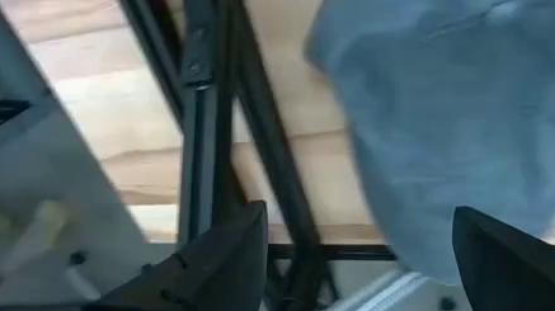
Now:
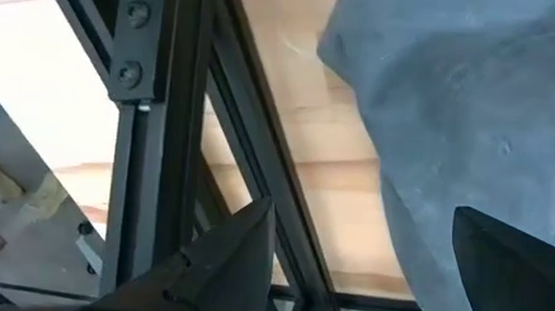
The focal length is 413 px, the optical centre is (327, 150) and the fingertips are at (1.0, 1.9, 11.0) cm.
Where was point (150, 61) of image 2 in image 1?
[207, 59]
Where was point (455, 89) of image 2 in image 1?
[387, 74]
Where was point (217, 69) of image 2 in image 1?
[241, 69]
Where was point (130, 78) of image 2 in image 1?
[195, 68]
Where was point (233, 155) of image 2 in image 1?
[249, 134]
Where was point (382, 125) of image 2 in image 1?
[352, 102]
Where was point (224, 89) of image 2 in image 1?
[245, 82]
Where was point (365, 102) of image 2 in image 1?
[339, 87]
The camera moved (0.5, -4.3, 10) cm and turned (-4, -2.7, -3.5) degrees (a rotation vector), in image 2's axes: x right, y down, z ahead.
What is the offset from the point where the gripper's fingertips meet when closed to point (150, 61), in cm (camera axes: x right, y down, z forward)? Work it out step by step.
In image 1: (207, 59)
Lens distortion: small
With the camera's turn undone = (207, 59) rotated by (4, 2.7, 3.5) degrees = (232, 23)
Disparity in x = 232 - 150 = 82 px
Pixels from centre = 232 - 327 = -95 px
Depth = (focal length * move right - pixels from centre * move ahead) / disparity = (413 * 0.5 - (-95) * 10) / 82 = (206.5 - (-950)) / 82 = 1156.5 / 82 = 14.1 cm
Right of the camera = (x - centre x) * depth / focal length = (150 - 327) * 14.1 / 413 = -6.0 cm
Down from the camera = (y - centre y) * depth / focal length = (61 - 150) * 14.1 / 413 = -3.0 cm
Offset = (right, down, depth) - fingertips = (-6.0, -3.0, 14.1) - (1.0, 1.9, 11.0) = (-7.0, -4.9, 3.1) cm
Would closing now pinch that exact spot? no
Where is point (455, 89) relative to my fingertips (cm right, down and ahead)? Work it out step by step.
In image 1: (387, 74)
Lens distortion: small
With the camera's turn undone = (387, 74) rotated by (4, 2.7, 3.5) degrees = (414, 48)
Disparity in x = 414 - 455 = -41 px
Pixels from centre = 414 - 327 = 87 px
Depth = (focal length * move right - pixels from centre * move ahead) / disparity = (413 * 0.5 - 87 * 10) / (-41) = (206.5 - 870) / (-41) = -663.5 / (-41) = 16.2 cm
Right of the camera = (x - centre x) * depth / focal length = (455 - 327) * 16.2 / 413 = 5.0 cm
Down from the camera = (y - centre y) * depth / focal length = (89 - 150) * 16.2 / 413 = -2.4 cm
Offset = (right, down, depth) - fingertips = (5.0, -2.4, 16.2) - (1.0, 1.9, 11.0) = (4.0, -4.3, 5.2) cm
Would closing now pinch that exact spot? no
